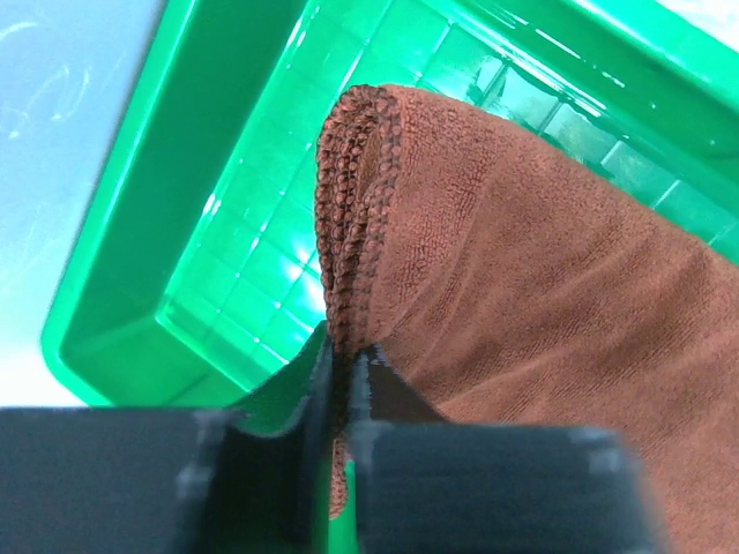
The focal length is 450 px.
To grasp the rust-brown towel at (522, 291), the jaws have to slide right.
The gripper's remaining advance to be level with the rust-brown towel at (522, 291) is 0.026 meters.
